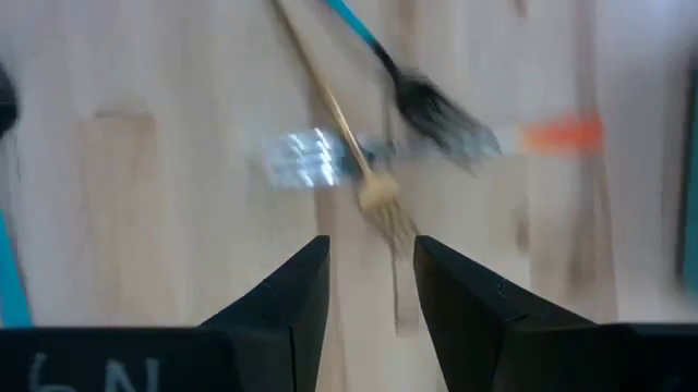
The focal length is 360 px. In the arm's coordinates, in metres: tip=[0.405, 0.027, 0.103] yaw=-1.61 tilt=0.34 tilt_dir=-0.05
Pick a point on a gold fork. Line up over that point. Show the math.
Gold fork: at (375, 196)
Spot straight below the gripper: (363, 220)
Error right in the picture ≈ 0.006 m
Error up in the picture ≈ 0.014 m
Picture right, in the arm's axes = (cos(yaw), sin(yaw)) = (cos(-1.61), sin(-1.61)) = (-0.039, -0.999)
Picture up, in the arm's axes = (-sin(yaw), cos(yaw)) = (0.999, -0.039)
Move = error right × picture right + error up × picture up = 0.006 × (-0.039, -0.999) + 0.014 × (0.999, -0.039) = (0.014, -0.007) m
Goal = tip + move = (0.405, 0.027) + (0.014, -0.007) = (0.419, 0.020) m
Length of the move = √(0.014² + (-0.007)²) = 0.016 m
Lined up before moving (within 0.02 m)? 0.016 < 0.02, so yes
